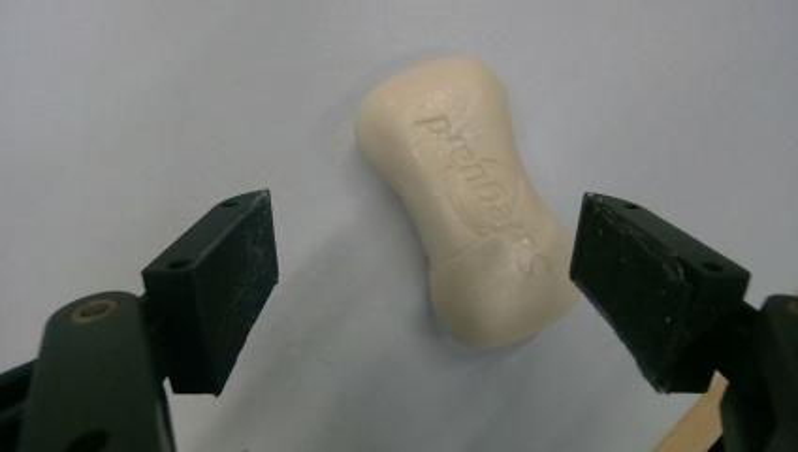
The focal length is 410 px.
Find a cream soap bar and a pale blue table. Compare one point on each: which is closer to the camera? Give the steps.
Cream soap bar: at (475, 198), depth ~ 12.3 cm
Pale blue table: at (142, 93), depth ~ 14.9 cm
Compare the depths: 12.3 < 14.9
Closer: cream soap bar
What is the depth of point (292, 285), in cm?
14.8
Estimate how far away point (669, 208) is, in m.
0.162
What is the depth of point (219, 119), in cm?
15.0
